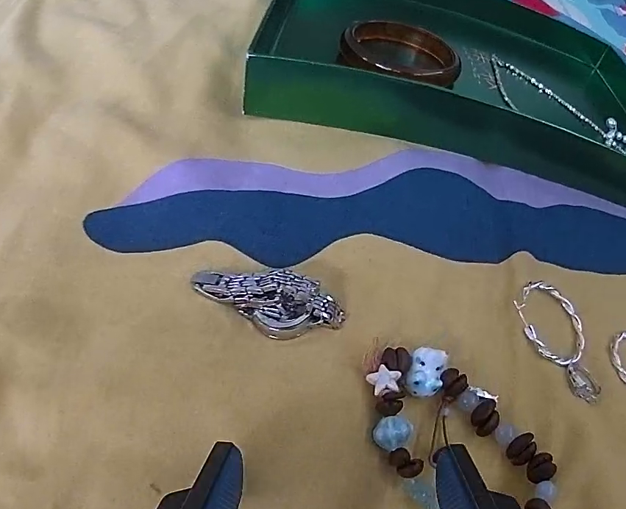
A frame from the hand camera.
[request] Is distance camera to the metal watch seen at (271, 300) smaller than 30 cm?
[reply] yes
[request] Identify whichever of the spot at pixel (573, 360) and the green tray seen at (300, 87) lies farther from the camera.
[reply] green tray seen at (300, 87)
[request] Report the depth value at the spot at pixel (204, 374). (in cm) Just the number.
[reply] 14.0
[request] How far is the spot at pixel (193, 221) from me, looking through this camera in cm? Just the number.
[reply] 17.6
